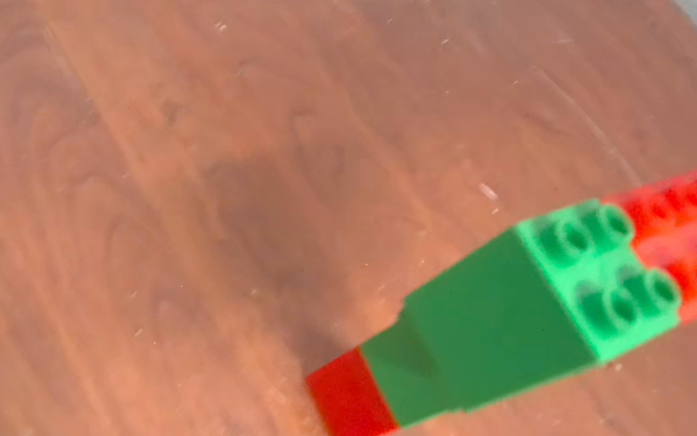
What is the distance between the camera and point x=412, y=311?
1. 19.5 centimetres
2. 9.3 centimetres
1

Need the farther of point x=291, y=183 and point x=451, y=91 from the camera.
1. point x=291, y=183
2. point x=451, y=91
2

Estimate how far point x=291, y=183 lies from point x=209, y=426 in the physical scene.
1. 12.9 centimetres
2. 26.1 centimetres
1

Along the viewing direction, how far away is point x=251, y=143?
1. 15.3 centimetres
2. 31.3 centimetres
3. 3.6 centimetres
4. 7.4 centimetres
2

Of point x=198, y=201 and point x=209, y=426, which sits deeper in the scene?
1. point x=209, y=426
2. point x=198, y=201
2

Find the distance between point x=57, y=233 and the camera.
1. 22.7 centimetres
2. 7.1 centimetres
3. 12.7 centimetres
1

